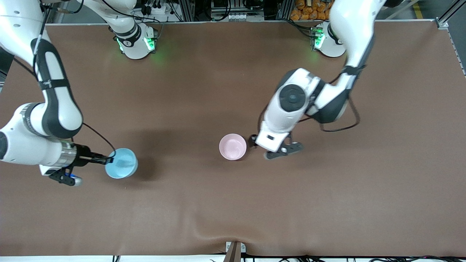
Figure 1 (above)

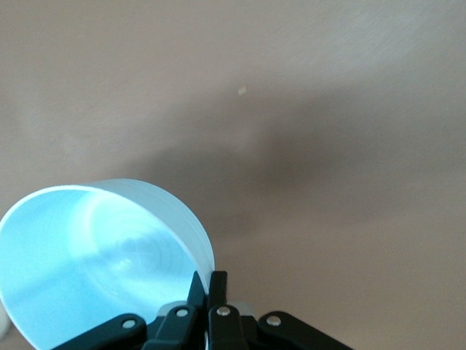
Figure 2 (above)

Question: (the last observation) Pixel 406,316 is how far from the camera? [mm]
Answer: About 306 mm.

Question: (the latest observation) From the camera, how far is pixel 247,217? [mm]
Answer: About 315 mm.

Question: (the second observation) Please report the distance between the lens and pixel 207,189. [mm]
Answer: About 315 mm.

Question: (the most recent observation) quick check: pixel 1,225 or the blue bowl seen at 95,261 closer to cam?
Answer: Pixel 1,225.

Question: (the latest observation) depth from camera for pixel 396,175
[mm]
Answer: About 265 mm.

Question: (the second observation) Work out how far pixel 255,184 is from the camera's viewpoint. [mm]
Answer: About 302 mm.

